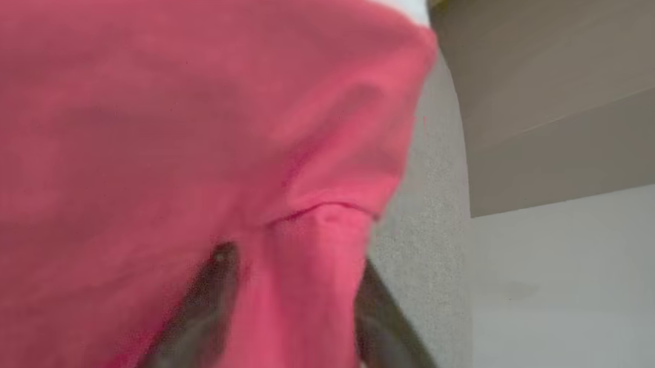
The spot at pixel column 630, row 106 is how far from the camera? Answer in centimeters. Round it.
33
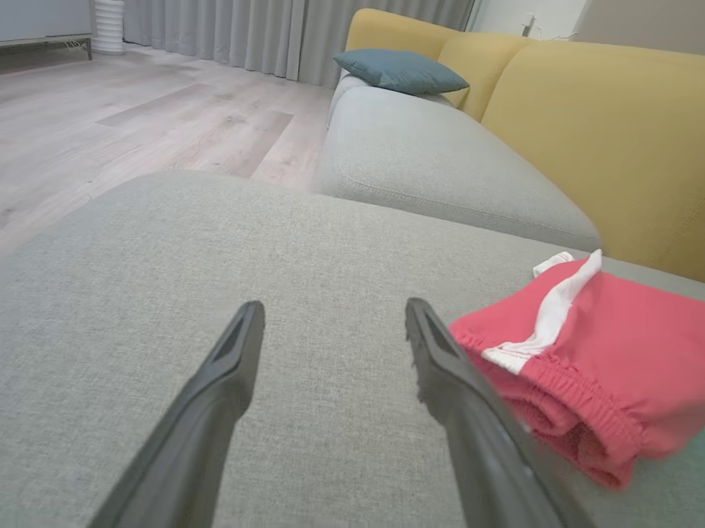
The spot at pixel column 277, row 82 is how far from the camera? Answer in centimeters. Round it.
312
